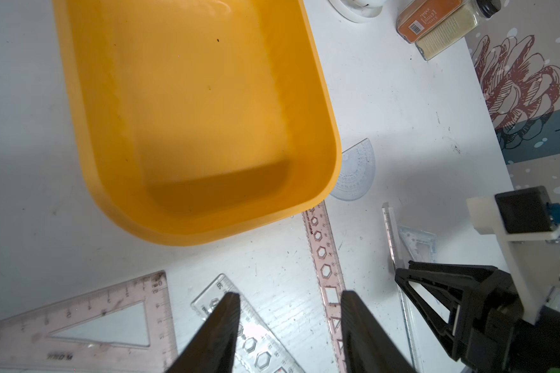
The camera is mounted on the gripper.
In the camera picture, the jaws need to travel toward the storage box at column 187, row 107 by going up.
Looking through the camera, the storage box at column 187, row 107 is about 19 centimetres away.
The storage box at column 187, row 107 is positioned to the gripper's left.
